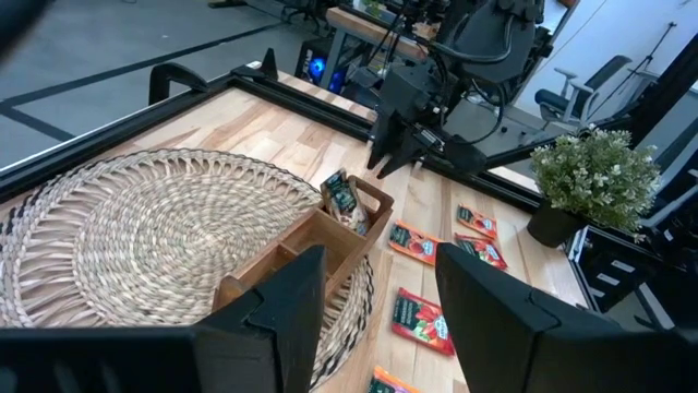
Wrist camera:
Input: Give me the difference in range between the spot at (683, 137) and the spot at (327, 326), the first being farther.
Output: About 160cm
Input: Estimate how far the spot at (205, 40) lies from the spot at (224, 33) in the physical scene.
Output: About 40cm
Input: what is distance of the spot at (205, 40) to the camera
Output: About 324cm
